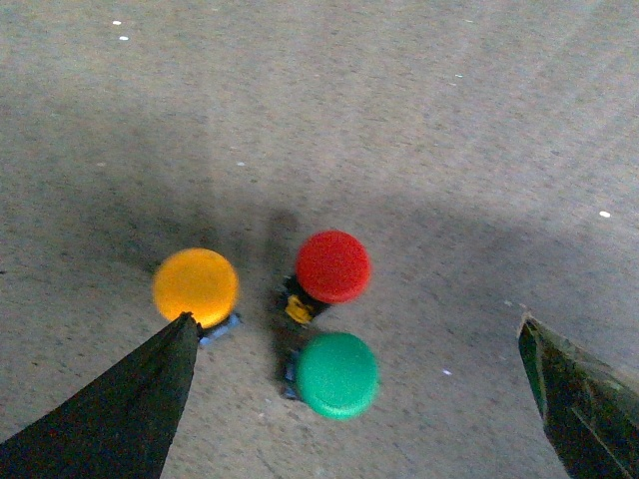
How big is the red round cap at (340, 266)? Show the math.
True size ≈ 3.6 cm
Edge pixels: (296, 266), (370, 266)
Size in pixels = 370 − 296 = 74 px
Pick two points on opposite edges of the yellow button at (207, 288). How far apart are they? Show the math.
True size ≈ 3.8 cm
Edge pixels: (154, 278), (238, 295)
Size in pixels = √((238 − 154)² + (295 − 278)²) = 86 px
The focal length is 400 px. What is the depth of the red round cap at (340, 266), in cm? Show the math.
Distance from the camera = focal length × true size / size in pixels = 400 × 3.6 / 74 = 19.5 cm
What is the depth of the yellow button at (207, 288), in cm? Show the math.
Distance from the camera = focal length × true size / size in pixels = 400 × 3.8 / 86 = 17.7 cm
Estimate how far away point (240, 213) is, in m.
0.274
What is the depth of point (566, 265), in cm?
31.0
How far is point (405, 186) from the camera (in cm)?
31.0
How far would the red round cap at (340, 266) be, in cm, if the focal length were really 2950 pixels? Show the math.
Distance from the camera = focal length × true size / size in pixels = 2950 × 3.6 / 74 = 143.5 cm
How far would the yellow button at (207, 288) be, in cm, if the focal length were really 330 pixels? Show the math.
Distance from the camera = focal length × true size / size in pixels = 330 × 3.8 / 86 = 14.6 cm
